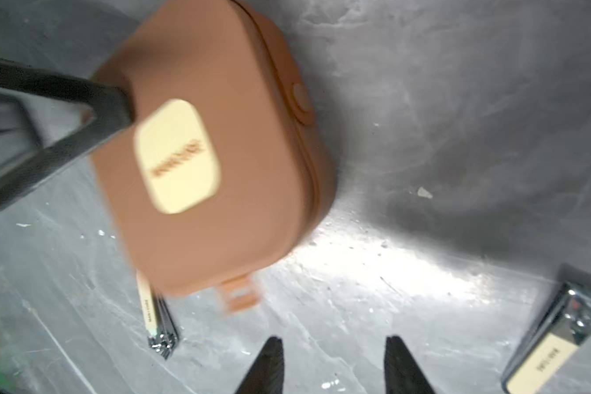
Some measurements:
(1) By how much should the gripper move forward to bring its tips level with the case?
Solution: The case is 4.1cm ahead.
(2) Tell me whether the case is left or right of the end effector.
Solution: Pretty sure it's left.
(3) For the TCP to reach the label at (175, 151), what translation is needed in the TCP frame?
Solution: Looks like 5.8cm left, 4.6cm up and 5.0cm forward.
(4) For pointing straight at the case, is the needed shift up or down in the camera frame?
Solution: Up.
